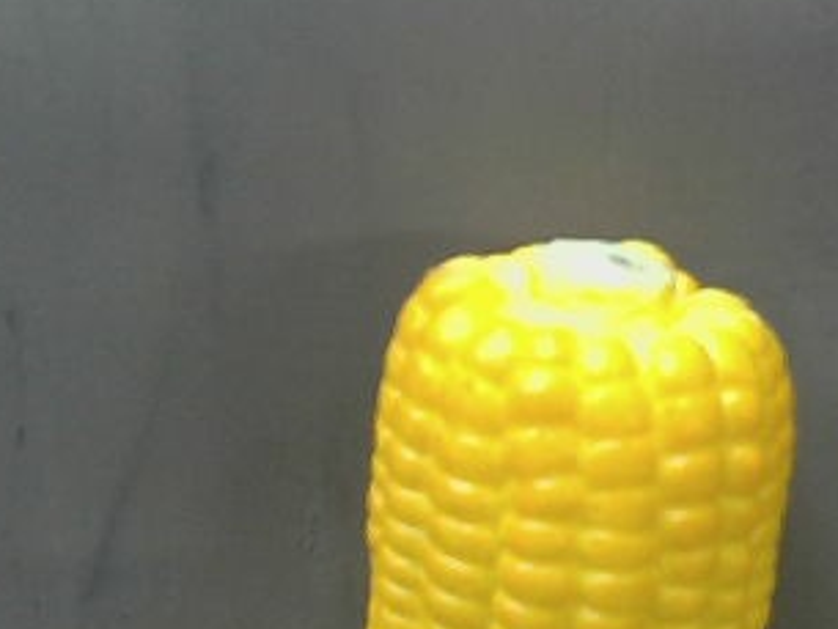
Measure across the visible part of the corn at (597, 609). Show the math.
Actual size ≈ 4.6 cm
Edges: (373, 600), (768, 616)
Size in the image = √((768 - 373)² + (616 - 600)²) = 395 px
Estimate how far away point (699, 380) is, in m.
0.132
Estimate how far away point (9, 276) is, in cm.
17.7
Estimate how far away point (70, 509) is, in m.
0.188
